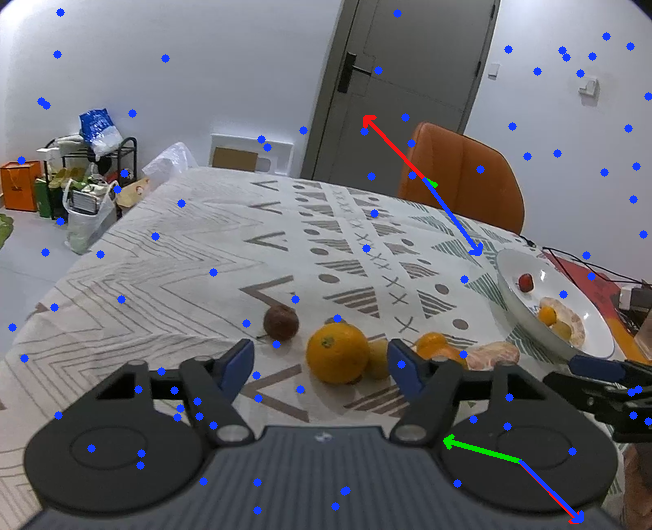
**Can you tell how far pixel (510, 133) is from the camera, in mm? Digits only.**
1164

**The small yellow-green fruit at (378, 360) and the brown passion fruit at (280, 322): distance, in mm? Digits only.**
68

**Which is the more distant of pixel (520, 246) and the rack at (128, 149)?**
rack at (128, 149)

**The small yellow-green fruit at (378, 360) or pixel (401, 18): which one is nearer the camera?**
small yellow-green fruit at (378, 360)

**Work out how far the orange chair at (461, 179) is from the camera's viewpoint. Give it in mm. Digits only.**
787

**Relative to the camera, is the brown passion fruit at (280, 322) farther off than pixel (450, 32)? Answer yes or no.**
no

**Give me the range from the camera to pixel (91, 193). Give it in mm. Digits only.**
1129

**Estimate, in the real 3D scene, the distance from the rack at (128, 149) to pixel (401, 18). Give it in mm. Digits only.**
1673

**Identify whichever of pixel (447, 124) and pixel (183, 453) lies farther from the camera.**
pixel (447, 124)

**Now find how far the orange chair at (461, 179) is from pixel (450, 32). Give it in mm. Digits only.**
1211

